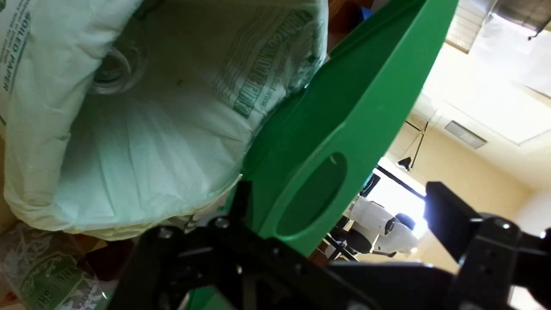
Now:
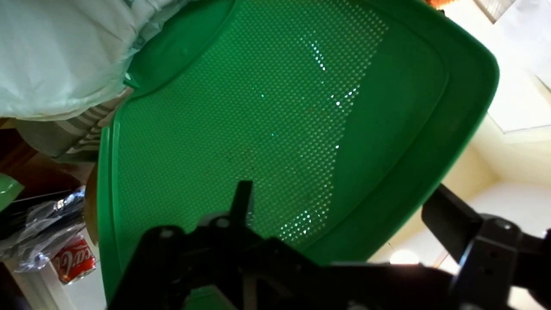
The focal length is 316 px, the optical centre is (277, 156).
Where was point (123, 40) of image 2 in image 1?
[244, 141]
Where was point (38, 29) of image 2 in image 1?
[182, 149]
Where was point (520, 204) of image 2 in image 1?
out of view
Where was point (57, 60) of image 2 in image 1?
[197, 167]
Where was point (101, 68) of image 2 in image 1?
[227, 165]
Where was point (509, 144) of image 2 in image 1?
[527, 153]
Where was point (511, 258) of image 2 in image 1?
on the gripper
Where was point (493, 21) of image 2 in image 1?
[466, 52]
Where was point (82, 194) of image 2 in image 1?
hidden
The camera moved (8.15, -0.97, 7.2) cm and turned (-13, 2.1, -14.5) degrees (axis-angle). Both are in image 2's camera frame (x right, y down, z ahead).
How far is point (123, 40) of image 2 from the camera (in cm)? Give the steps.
In image 1: (244, 141)
Lens distortion: small
Corrected for the turn = (244, 141) rotated by (13, -2.1, 14.5) degrees = (245, 58)
Disparity in x = 245 - 123 = 122 px
Pixels from centre = 245 - 277 = -32 px
Depth = (focal length × move right - pixels from centre × move ahead) / disparity = (316 × 8.15 - (-32) × 7.2) / 122 = (2575.4 - (-230.4)) / 122 = 2805.8 / 122 = 23.0 cm
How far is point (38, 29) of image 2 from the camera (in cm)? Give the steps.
In image 1: (182, 149)
Lens distortion: small
Corrected for the turn = (182, 149) rotated by (13, -2.1, 14.5) degrees = (180, 49)
Disparity in x = 180 - 38 = 142 px
Pixels from centre = 180 - 277 = -97 px
Depth = (focal length × move right - pixels from centre × move ahead) / disparity = (316 × 8.15 - (-97) × 7.2) / 142 = (2575.4 - (-698.4)) / 142 = 3273.8 / 142 = 23.1 cm
